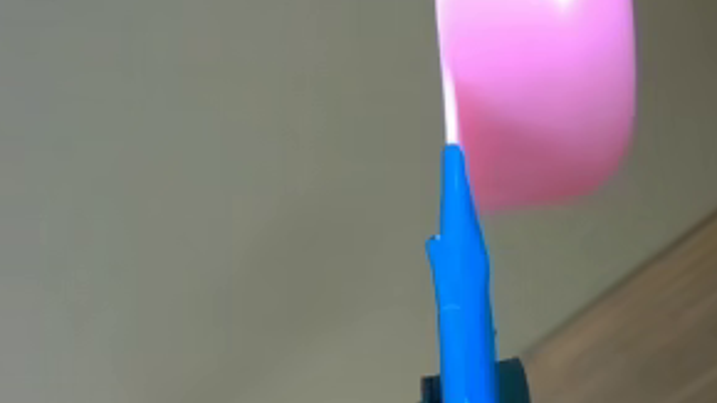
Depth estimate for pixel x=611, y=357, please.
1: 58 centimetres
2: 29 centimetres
1
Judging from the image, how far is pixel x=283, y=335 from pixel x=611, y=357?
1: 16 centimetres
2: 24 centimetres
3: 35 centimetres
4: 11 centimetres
2
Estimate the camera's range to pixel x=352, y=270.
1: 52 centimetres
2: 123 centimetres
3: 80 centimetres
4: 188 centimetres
1
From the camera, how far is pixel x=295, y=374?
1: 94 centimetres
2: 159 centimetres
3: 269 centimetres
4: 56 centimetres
4
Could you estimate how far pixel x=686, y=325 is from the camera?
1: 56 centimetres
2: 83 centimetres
1
